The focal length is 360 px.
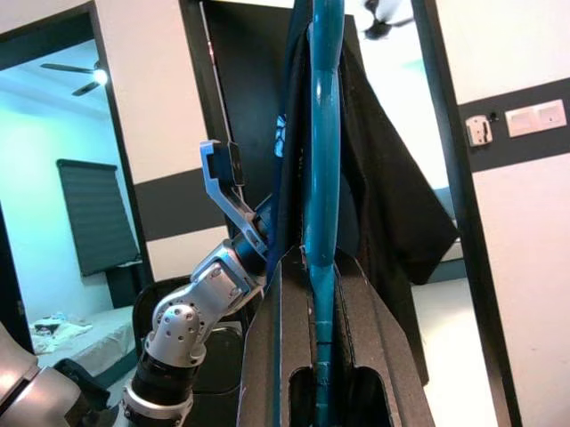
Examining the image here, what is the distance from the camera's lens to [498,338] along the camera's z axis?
42.21 inches

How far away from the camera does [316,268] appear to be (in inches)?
3.31

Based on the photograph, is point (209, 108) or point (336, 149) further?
point (209, 108)

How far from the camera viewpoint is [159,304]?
1.116 feet

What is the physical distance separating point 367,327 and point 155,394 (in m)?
0.322

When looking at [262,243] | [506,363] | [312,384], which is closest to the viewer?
[312,384]

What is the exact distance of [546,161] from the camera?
40.83 inches

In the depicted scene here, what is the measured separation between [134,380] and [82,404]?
1.75 inches

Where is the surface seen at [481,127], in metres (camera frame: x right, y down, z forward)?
(0.588, -0.250, 1.057)

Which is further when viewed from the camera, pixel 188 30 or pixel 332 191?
pixel 188 30

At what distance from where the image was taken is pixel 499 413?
3.546 feet

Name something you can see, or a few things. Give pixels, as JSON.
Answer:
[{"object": "blue hanger", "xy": [321, 177]}]

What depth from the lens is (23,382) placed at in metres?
0.297

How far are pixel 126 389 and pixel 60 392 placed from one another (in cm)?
5.5

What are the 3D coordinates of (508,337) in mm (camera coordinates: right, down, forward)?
(673, 378, 1063)

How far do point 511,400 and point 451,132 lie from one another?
32.02 inches

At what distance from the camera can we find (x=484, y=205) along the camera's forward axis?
1076 millimetres

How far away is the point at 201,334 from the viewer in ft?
1.070
